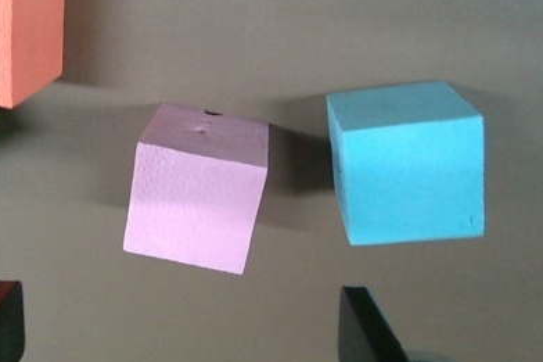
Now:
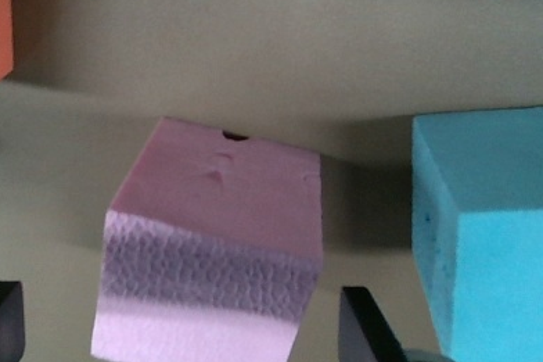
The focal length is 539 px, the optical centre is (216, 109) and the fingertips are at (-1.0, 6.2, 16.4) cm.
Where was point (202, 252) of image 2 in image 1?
[195, 167]
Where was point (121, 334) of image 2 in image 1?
[144, 232]
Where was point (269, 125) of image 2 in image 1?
[234, 105]
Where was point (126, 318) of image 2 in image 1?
[147, 219]
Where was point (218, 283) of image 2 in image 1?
[205, 188]
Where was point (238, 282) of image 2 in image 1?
[218, 186]
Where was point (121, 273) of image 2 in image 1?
[144, 186]
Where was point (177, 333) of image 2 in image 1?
[180, 227]
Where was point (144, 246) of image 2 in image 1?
[160, 165]
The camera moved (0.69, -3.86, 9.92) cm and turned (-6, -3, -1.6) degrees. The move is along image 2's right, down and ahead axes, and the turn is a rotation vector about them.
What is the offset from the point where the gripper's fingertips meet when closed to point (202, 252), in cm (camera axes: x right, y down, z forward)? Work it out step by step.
Match in image 1: (195, 167)
Lens distortion: small
With the camera's turn undone = (195, 167) rotated by (6, 3, 1.6) degrees = (222, 110)
Shift in y = 110 − 252 = -142 px
Pixels from centre = 110 − 109 = 1 px
Depth = (focal length × move down − pixels from centre × move ahead) / shift = (539 × (-3.86) − 1 × 9.92) / (-142) = (-2080.54 − 9.92) / (-142) = -2090.46 / (-142) = 14.7 cm
Right of the camera = (x − centre x) × depth / focal length = (202 − 216) × 14.7 / 539 = -0.4 cm
Down from the camera = (y − centre y) × depth / focal length = (252 − 109) × 14.7 / 539 = 3.9 cm
From the fingertips = (right, down, depth) − fingertips = (-0.4, 3.9, 14.7) − (-1.0, 6.2, 16.4) = (0.6, -2.3, -1.7) cm
Between the fingers? no
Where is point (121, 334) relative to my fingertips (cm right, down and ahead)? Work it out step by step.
Match in image 1: (144, 232)
Lens distortion: small
With the camera's turn undone = (144, 232) rotated by (6, 3, 1.6) degrees = (171, 172)
Shift in y = 172 − 334 = -162 px
Pixels from centre = 172 − 109 = 63 px
Depth = (focal length × move down − pixels from centre × move ahead) / shift = (539 × (-3.86) − 63 × 9.92) / (-162) = (-2080.54 − 624.96) / (-162) = -2705.5 / (-162) = 16.7 cm
Right of the camera = (x − centre x) × depth / focal length = (121 − 216) × 16.7 / 539 = -2.9 cm
Down from the camera = (y − centre y) × depth / focal length = (334 − 109) × 16.7 / 539 = 7.0 cm
From the fingertips = (right, down, depth) − fingertips = (-2.9, 7.0, 16.7) − (-1.0, 6.2, 16.4) = (-1.9, 0.8, 0.3) cm
Between the fingers? yes
